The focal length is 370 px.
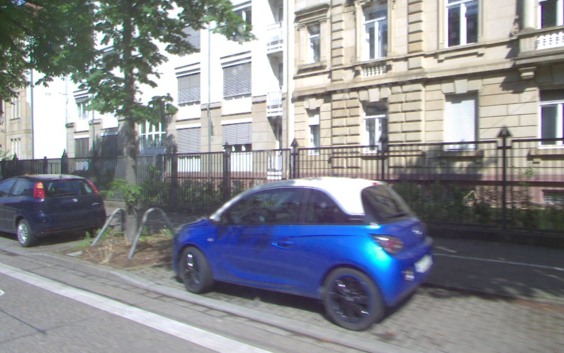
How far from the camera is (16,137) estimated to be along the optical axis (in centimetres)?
3617

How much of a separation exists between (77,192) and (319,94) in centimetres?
1045

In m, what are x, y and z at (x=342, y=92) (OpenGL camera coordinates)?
(2.58, 3.43, -15.41)

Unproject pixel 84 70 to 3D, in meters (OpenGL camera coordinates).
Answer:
(-3.48, 1.80, -6.76)

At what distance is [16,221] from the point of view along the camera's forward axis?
28.2 ft

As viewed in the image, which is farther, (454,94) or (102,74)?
(454,94)

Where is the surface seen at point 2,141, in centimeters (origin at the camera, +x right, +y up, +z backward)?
(-2639, 322, -3700)

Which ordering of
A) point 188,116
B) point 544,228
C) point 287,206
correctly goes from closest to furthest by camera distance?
point 287,206 < point 544,228 < point 188,116

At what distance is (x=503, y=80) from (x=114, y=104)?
464 inches

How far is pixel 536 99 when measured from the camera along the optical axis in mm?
11306

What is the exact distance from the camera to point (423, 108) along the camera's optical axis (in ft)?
43.9

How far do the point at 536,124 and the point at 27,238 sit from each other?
14340 millimetres

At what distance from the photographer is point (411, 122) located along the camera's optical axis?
1366cm

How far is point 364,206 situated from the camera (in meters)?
3.93

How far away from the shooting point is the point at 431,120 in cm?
1330

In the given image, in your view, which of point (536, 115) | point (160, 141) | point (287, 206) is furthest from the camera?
point (160, 141)

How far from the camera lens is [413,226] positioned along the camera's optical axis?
3938 mm

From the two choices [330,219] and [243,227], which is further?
[243,227]

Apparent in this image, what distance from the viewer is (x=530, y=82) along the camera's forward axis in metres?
11.4

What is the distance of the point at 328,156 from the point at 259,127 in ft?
14.0

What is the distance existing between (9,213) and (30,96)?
102ft

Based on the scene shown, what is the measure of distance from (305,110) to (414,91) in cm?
509

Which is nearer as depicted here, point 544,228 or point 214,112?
point 544,228
